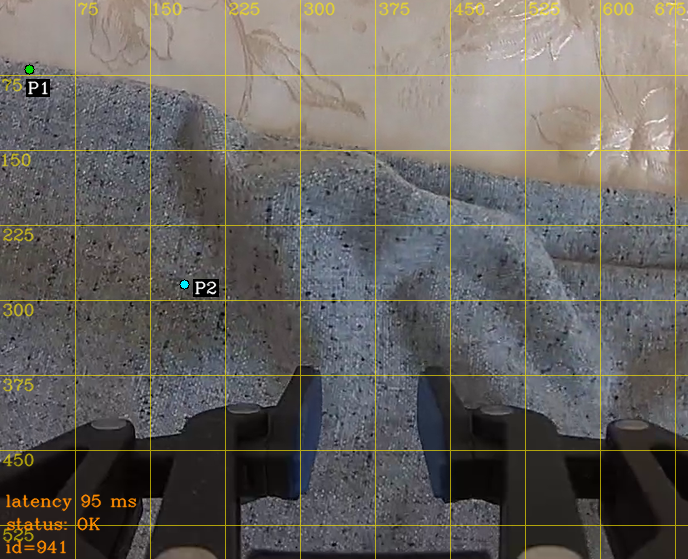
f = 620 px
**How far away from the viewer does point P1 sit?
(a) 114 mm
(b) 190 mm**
b

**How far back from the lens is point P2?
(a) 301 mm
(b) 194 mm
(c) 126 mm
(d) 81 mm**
b

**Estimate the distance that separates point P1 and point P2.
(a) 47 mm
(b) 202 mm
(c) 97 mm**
c

